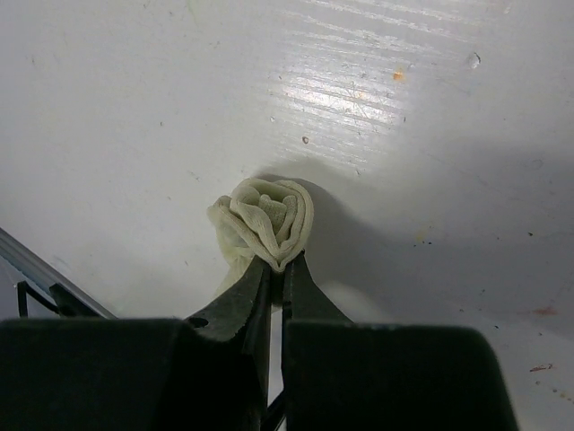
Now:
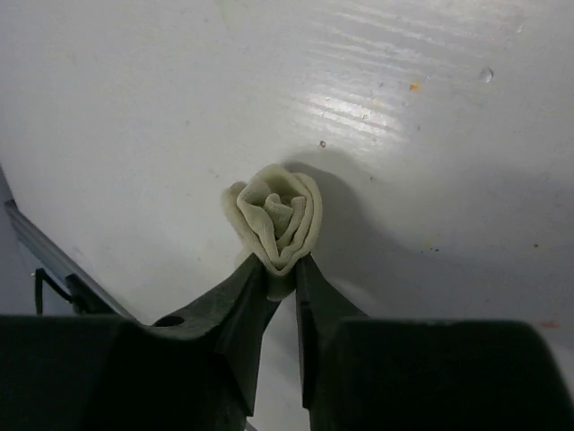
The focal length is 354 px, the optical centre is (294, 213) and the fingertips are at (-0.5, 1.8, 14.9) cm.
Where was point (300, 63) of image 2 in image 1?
[275, 56]
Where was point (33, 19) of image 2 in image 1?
out of view
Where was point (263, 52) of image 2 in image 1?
[235, 46]
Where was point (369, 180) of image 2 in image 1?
[356, 175]
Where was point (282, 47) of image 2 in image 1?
[256, 39]
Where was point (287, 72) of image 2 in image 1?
[262, 66]
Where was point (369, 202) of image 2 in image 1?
[358, 198]
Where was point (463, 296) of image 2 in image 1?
[458, 288]
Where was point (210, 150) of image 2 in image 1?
[188, 151]
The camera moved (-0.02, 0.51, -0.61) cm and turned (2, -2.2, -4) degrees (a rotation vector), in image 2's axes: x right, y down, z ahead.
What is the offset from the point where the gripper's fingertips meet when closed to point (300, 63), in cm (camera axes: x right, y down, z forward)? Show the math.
Same point in image 1: (275, 56)
Lens distortion: small
Corrected for the turn = (275, 56) rotated by (-2, 2.2, 4) degrees = (299, 70)
Shift in y = 70 - 63 = 7 px, too small to triangulate
Depth by eye ≈ 13.6 cm
Right of the camera = (x - centre x) * depth / focal length = (300 - 294) * 13.6 / 354 = 0.2 cm
Down from the camera = (y - centre y) * depth / focal length = (63 - 213) * 13.6 / 354 = -5.8 cm
Offset = (right, down, depth) - fingertips = (0.2, -5.8, 13.6) - (-0.5, 1.8, 14.9) = (0.7, -7.6, -1.3) cm
Would closing now pinch that exact spot? no
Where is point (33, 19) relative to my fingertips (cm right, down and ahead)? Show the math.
Same point in image 1: out of view, so can't triangulate
Depth by eye ≈ 25.3 cm
Right of the camera ≈ -18.9 cm
Down from the camera ≈ -14.1 cm
Offset = (right, down, depth) - fingertips = (-18.9, -14.1, 25.3) - (-0.5, 1.8, 14.9) = (-18.4, -15.9, 10.4) cm
Would closing now pinch that exact spot? no
